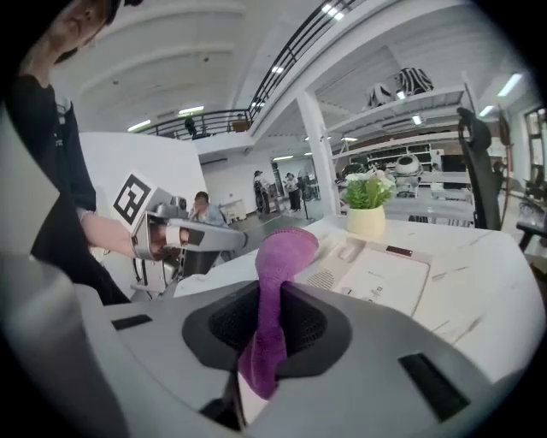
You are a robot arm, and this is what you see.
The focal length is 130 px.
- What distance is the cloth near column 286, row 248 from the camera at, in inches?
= 4.3
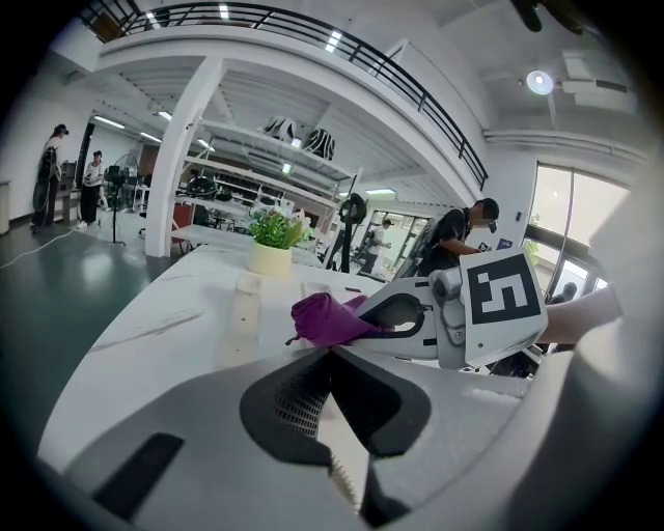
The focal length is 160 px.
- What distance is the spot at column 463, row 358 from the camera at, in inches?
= 4.0
